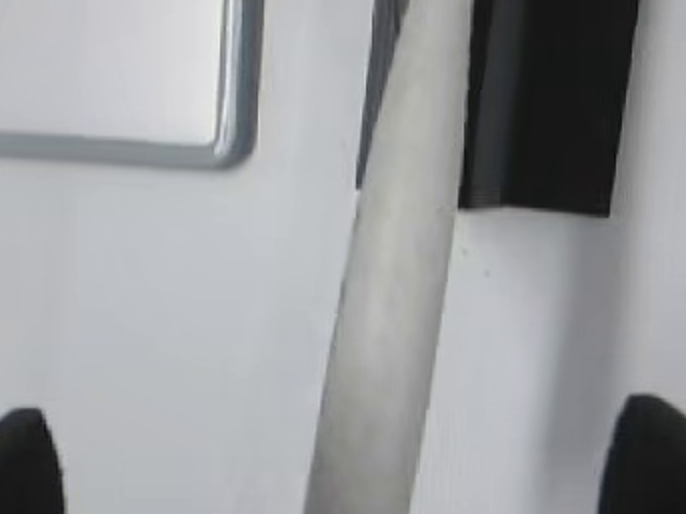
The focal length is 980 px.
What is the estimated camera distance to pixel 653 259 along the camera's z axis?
29.2cm

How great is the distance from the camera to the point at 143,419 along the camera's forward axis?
13.17 inches

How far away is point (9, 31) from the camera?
330 millimetres

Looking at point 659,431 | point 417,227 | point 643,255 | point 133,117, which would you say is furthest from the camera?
point 133,117

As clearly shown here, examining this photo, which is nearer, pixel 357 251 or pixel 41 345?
pixel 357 251

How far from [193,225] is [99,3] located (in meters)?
0.08

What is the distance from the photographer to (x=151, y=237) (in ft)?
1.08

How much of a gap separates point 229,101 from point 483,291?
10.0cm

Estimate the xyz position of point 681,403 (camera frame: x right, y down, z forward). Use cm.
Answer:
(10.1, 4.4, 29.3)

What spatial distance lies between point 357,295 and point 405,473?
0.105 ft

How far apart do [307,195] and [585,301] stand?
0.09 metres

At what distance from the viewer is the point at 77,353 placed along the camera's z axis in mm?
338

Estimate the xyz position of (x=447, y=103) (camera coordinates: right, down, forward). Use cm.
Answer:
(1.8, -2.6, 16.8)

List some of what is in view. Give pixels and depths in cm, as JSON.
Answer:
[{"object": "black stand", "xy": [553, 17], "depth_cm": 28.5}]

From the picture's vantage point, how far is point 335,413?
167 mm

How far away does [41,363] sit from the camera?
342mm

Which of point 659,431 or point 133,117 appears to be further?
point 133,117

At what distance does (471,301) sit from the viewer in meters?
0.31
